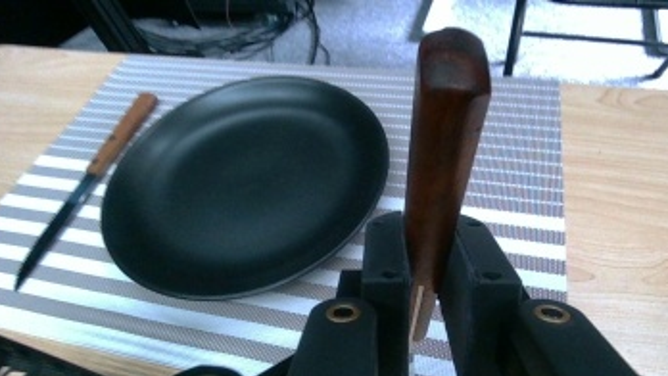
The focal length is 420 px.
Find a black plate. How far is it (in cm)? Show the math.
Location: (244, 187)
Edges: (105, 243), (383, 132)
Size in the image = sqrt((383 - 105)^2 + (243 - 132)^2) = 299 px
True size ≈ 20.9 cm
Distance from the camera = focal length * true size / size in the image = 420 * 20.9 / 299 = 29.4 cm
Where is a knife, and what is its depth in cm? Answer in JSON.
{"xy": [125, 129], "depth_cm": 37.8}
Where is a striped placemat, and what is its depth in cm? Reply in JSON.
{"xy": [81, 305], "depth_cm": 28.9}
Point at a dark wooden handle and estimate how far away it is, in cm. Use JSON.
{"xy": [143, 106], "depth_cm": 39.5}
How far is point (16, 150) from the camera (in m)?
0.390
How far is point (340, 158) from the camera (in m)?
0.327
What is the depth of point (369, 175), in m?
0.303
